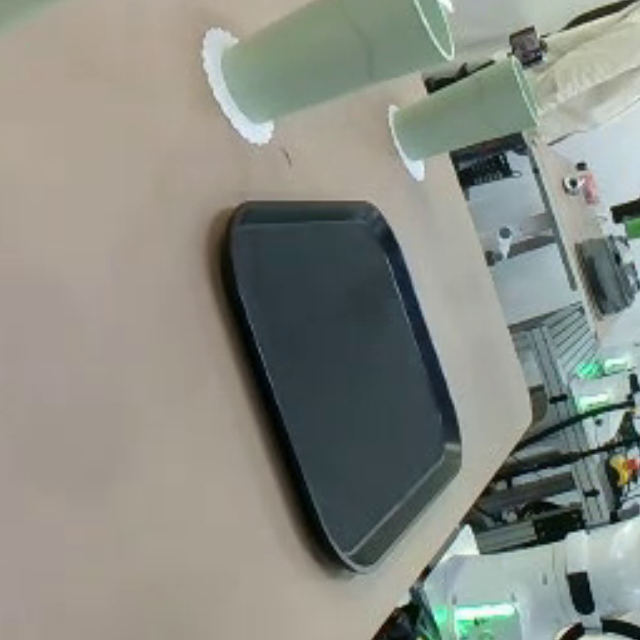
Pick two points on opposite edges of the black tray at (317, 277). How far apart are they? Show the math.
Physical span ≈ 27.4 cm
Opposite edges: (290, 205), (403, 529)
Span in the image = √((403 - 290)² + (529 - 205)²) = 343 px
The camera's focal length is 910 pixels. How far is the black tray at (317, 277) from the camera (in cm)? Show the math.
Distance = focal length × physical span / span in the image = 910 × 27.4 / 343 = 72.7 cm
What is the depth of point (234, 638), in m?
0.46
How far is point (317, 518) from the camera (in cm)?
57.7
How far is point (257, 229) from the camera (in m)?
0.64
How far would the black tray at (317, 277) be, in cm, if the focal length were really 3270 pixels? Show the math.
Distance = focal length × physical span / span in the image = 3270 × 27.4 / 343 = 261.2 cm
